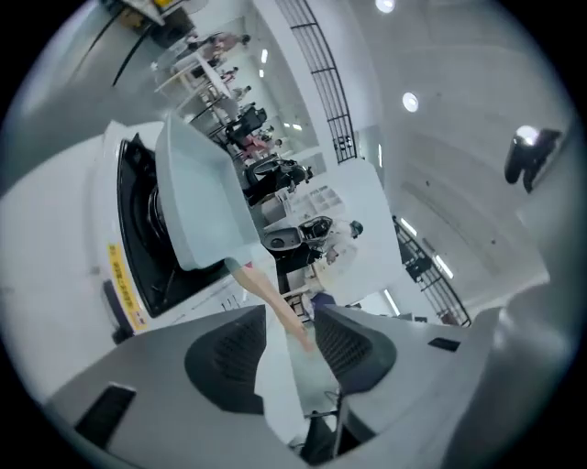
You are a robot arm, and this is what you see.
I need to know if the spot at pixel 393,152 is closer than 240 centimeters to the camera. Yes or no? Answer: No
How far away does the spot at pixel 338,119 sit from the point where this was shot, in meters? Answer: Its depth is about 3.499 meters.
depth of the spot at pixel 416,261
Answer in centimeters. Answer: Its depth is about 334.3 centimeters.
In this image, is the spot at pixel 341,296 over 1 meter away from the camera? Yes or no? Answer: Yes
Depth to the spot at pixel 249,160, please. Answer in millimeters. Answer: About 3729 millimeters from the camera.
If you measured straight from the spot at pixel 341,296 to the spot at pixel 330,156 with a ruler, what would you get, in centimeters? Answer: About 417.3 centimeters apart.
